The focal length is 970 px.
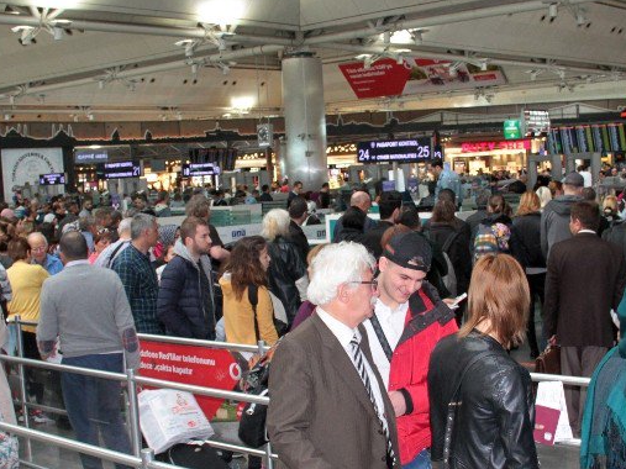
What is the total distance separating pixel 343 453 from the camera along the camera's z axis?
117 inches

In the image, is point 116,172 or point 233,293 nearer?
point 233,293

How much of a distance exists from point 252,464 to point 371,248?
6.71 feet

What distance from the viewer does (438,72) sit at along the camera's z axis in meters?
32.8

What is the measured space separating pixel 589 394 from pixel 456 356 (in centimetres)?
43

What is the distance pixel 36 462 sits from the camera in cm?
538

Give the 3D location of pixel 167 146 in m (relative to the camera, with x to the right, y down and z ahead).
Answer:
(-5.87, -3.54, 39.75)

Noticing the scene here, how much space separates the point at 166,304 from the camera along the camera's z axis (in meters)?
6.80

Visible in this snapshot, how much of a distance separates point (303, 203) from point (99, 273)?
552cm

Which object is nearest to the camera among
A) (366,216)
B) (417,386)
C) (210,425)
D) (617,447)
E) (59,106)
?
(617,447)

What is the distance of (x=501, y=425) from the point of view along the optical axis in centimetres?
297

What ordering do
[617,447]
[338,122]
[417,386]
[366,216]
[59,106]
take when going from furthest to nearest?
[338,122]
[59,106]
[366,216]
[417,386]
[617,447]

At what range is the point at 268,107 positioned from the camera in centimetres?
4155

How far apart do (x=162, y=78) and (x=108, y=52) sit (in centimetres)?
876

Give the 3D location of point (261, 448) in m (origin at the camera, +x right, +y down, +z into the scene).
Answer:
(-0.31, 1.27, 5.70)

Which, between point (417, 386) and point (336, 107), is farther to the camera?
point (336, 107)

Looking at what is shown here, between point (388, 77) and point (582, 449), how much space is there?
2929cm

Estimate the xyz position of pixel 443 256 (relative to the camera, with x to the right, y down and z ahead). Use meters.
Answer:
(1.12, 0.19, 8.30)

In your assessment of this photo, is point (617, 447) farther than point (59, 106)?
No

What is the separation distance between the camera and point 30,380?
284 inches

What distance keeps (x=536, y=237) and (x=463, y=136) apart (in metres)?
33.8

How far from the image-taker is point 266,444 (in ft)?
18.3

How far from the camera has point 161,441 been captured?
5661 millimetres
